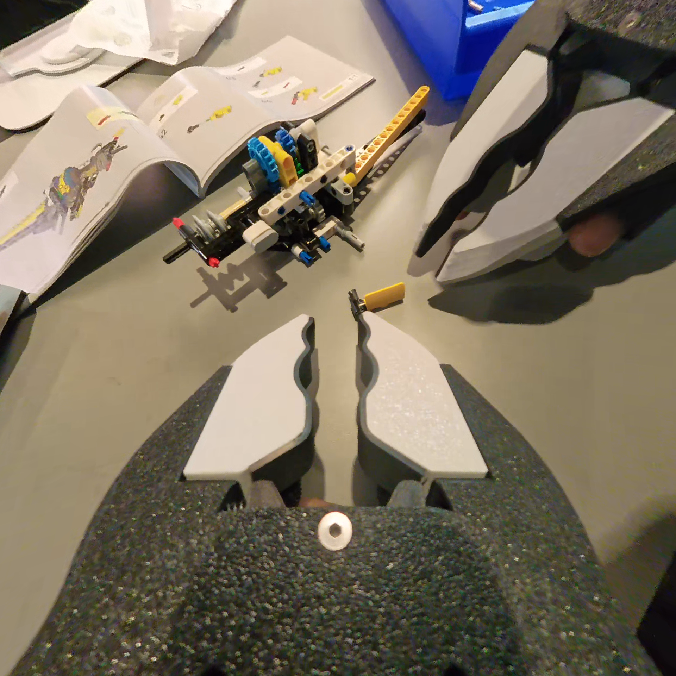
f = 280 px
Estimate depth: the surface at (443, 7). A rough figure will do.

Around 20 cm.

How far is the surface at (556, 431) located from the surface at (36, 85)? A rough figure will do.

Around 56 cm.

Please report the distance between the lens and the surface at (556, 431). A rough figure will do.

Around 14 cm.

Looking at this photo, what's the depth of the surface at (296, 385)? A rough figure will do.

Around 9 cm.

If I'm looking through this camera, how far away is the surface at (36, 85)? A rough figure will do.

Around 31 cm.

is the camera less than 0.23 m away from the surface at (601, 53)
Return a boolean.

True

